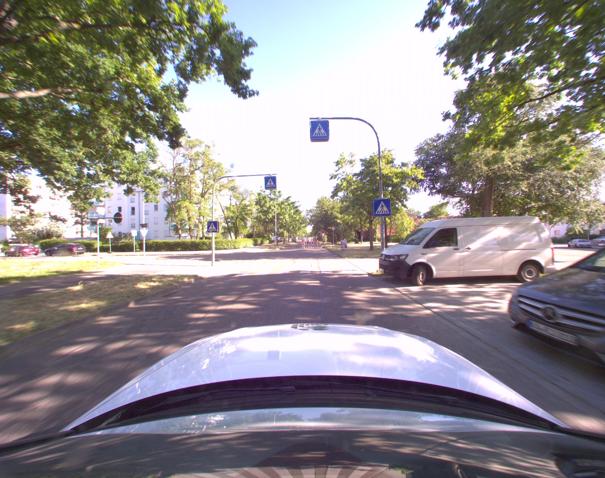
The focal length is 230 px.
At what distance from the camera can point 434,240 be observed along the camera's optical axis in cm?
833

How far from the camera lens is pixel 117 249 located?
33924 mm

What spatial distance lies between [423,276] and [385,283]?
1.20 m

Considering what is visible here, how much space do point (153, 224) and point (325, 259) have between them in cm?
4682

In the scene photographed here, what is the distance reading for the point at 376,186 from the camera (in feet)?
67.0

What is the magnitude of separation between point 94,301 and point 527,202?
3002 cm

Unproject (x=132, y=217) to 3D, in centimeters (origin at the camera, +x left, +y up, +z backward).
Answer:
(3796, 424, -4927)

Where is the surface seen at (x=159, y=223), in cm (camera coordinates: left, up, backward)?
(3129, 285, -4798)

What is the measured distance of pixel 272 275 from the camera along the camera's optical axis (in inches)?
377

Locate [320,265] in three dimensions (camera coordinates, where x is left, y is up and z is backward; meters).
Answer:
(-0.76, -1.54, -12.64)

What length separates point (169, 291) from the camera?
307 inches

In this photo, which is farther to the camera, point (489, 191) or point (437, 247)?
point (489, 191)

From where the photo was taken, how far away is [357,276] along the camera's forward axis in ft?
28.9

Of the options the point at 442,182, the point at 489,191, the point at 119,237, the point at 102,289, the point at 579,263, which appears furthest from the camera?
the point at 119,237

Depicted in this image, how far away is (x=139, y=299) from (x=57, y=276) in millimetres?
7126

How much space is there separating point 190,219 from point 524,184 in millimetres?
37555

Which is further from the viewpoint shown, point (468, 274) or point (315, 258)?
point (315, 258)

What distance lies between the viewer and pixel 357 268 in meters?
11.3

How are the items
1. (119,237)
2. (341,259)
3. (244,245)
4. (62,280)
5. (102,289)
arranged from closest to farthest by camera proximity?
(102,289), (62,280), (341,259), (244,245), (119,237)

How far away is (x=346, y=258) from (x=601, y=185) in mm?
20874

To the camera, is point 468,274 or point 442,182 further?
point 442,182

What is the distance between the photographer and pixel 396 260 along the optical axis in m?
7.21

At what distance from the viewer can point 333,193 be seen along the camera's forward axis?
20.3m
